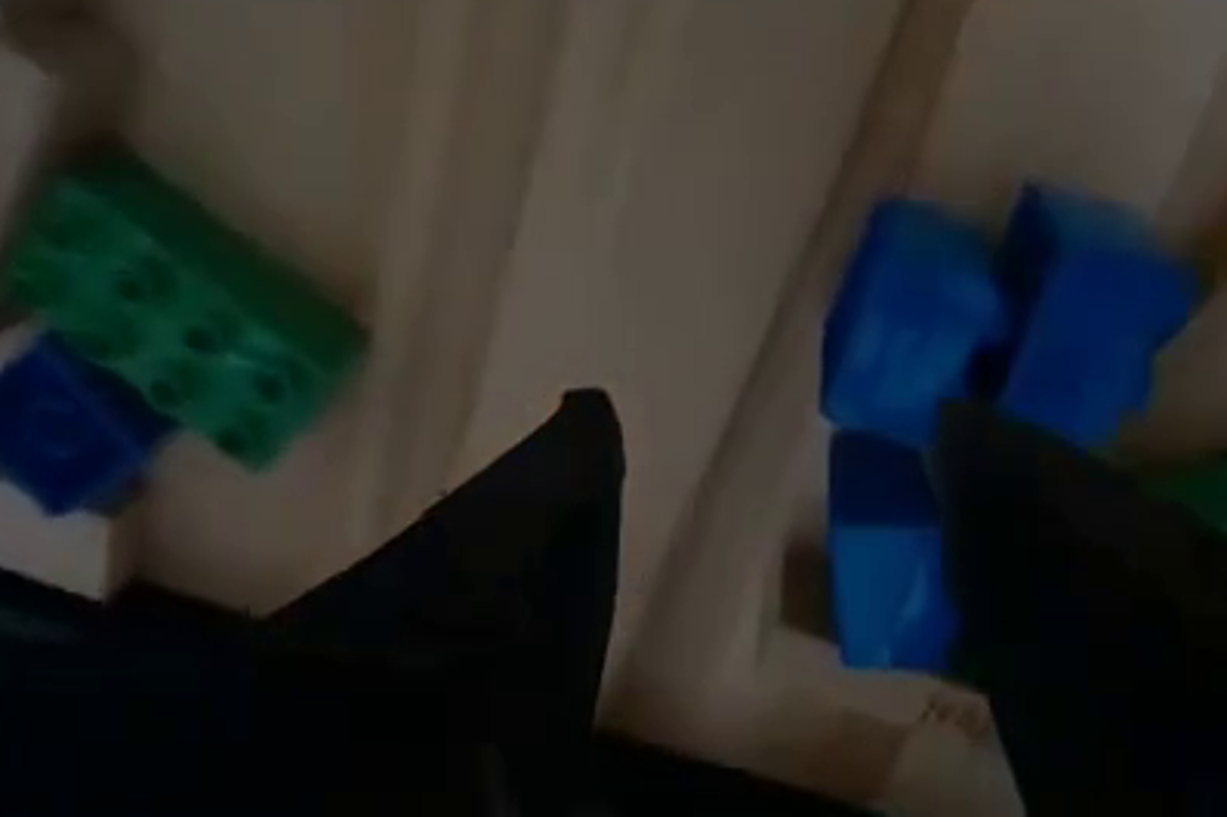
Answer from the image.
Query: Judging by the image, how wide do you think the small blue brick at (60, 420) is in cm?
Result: 3.4 cm.
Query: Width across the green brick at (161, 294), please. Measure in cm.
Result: 3.6 cm.
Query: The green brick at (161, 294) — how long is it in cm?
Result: 6.5 cm.
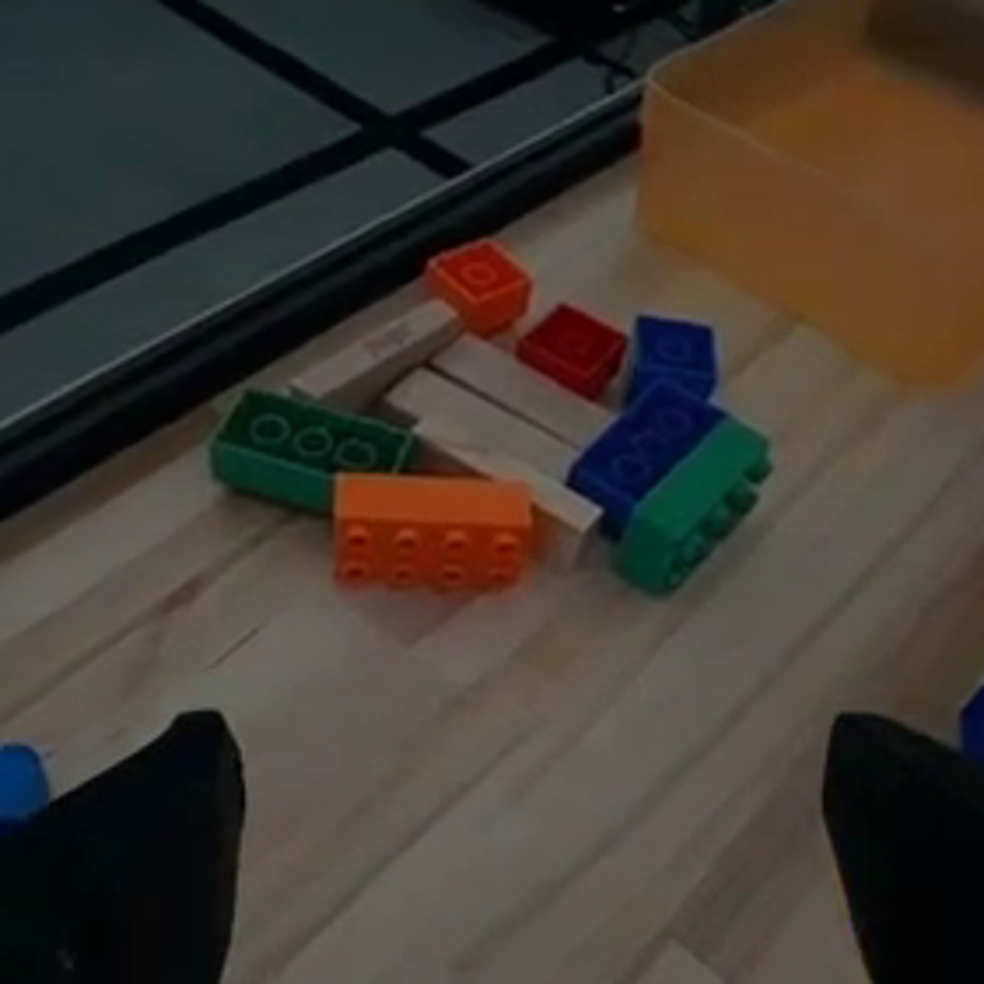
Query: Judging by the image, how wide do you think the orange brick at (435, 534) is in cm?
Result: 3.7 cm.
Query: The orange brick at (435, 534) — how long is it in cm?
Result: 6.4 cm.
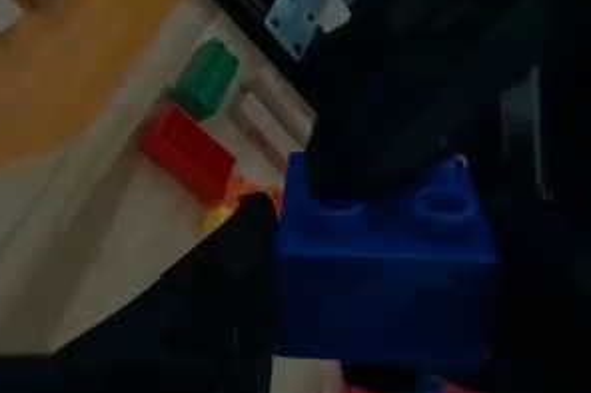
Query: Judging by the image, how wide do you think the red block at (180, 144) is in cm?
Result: 3.8 cm.
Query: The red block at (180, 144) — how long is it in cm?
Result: 6.9 cm.
